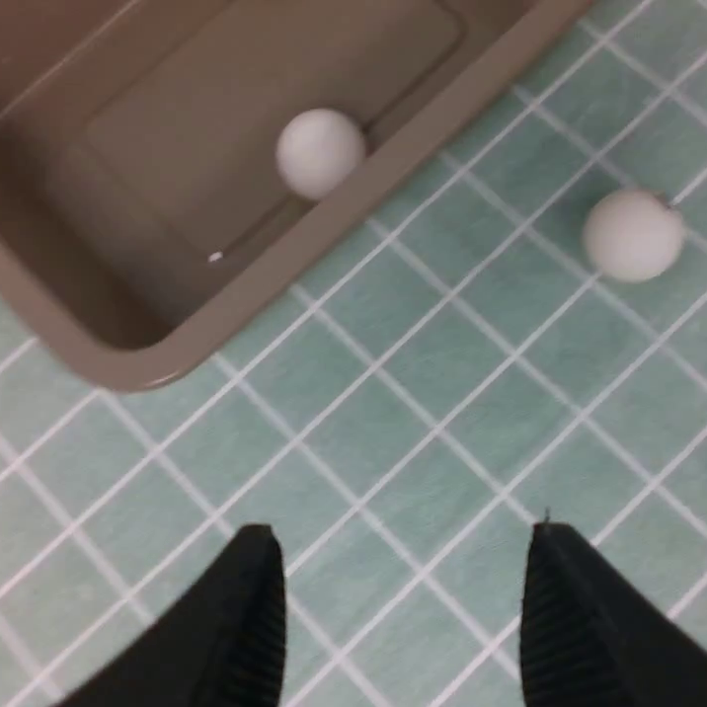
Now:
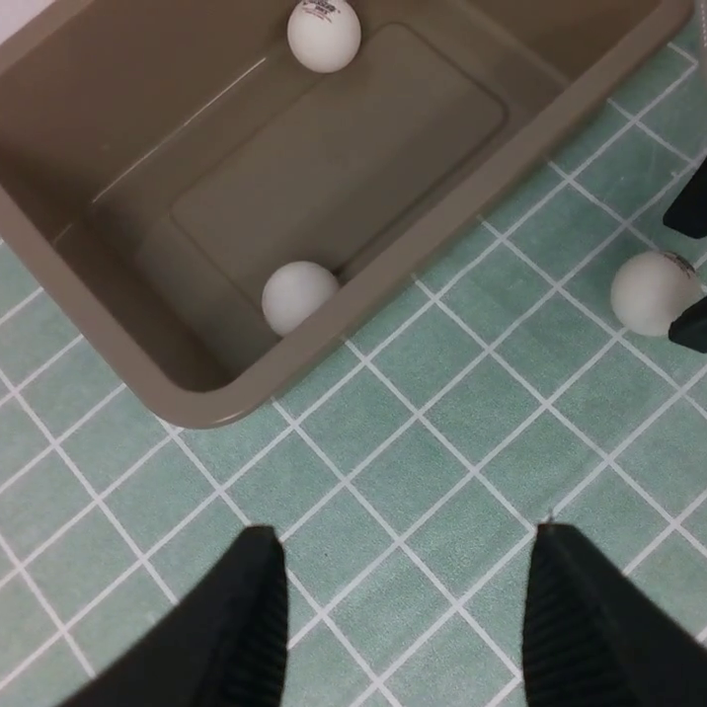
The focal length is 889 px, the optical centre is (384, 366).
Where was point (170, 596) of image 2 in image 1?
[106, 570]
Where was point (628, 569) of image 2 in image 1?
[605, 533]
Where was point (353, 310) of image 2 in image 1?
[305, 255]
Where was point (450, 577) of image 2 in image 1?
[414, 543]
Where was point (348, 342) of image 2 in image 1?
[294, 287]
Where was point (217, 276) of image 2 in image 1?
[146, 210]
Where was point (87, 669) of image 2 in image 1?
[17, 649]
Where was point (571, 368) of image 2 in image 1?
[541, 316]
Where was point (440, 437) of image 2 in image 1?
[400, 392]
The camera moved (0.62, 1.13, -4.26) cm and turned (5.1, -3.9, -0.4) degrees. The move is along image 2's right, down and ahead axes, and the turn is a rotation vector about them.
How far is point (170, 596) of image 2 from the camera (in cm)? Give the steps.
Same point in image 1: (106, 570)
Lens distortion: small
With the camera's turn undone = (106, 570) rotated by (-5.1, 3.9, 0.4) degrees = (164, 649)
Shift in y = 649 - 596 = 53 px
Pixels from centre = 649 - 366 = 283 px
Depth = (focal length * move down - pixels from centre * move ahead) / shift = (889 * 1.13 - 283 * (-4.26)) / 53 = (1004.57 - (-1205.58)) / 53 = 2210.15 / 53 = 41.7 cm
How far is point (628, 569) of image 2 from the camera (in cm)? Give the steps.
Same point in image 1: (605, 533)
Lens distortion: small
With the camera's turn undone = (605, 533) rotated by (-5.1, 3.9, 0.4) degrees = (675, 623)
Shift in y = 623 - 569 = 54 px
Pixels from centre = 623 - 366 = 257 px
Depth = (focal length * move down - pixels from centre * move ahead) / shift = (889 * 1.13 - 257 * (-4.26)) / 54 = (1004.57 - (-1094.82)) / 54 = 2099.39 / 54 = 38.9 cm
